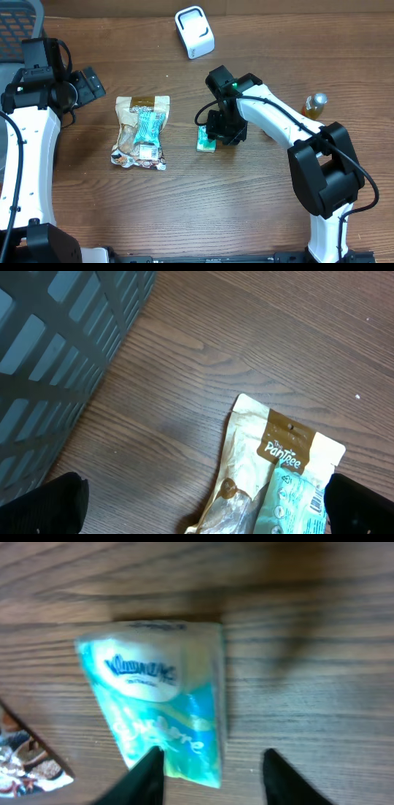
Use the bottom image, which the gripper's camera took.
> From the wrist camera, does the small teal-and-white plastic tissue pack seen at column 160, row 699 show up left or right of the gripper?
left
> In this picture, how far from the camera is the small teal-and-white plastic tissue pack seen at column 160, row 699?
9.3 centimetres
